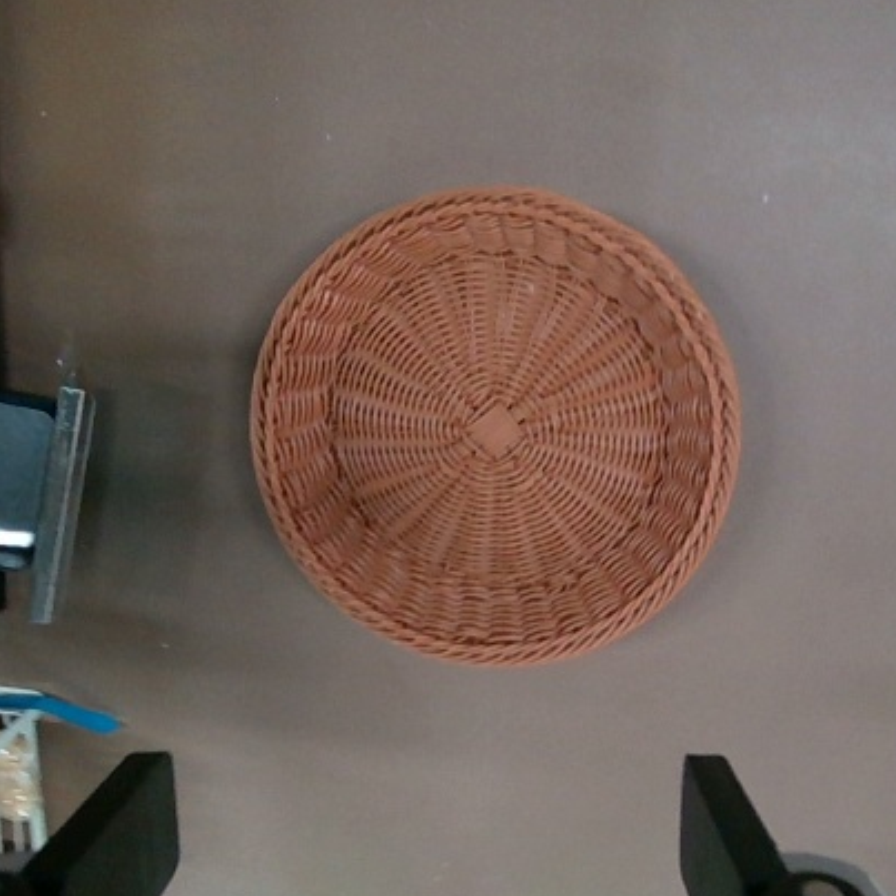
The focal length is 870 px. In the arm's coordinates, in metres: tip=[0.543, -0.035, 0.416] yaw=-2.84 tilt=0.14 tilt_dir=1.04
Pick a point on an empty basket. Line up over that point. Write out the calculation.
Empty basket: pixel (494, 425)
Where the gripper would land: (543, 411)
Gap right in the image ≈ -0.031 m
Gap up in the image ≈ -0.010 m
Image right, in the arm's axes = (cos(yaw), sin(yaw)) = (cos(-2.84), sin(-2.84)) = (-0.955, -0.297)
Image up, in the arm's axes = (-sin(yaw), cos(yaw)) = (0.297, -0.955)
Move = gap right * image right + gap up * image up = -0.031 * (-0.955, -0.297) + (-0.010) * (0.297, -0.955) = (0.027, 0.019) m
New position = tip + move = (0.543, -0.035) + (0.027, 0.019) = (0.570, -0.016) m
Length of the move = sqrt(0.027^2 + 0.019^2) = 0.033 m
Lined up before moving (within 0.02 m)? 0.033 >= 0.02, so no
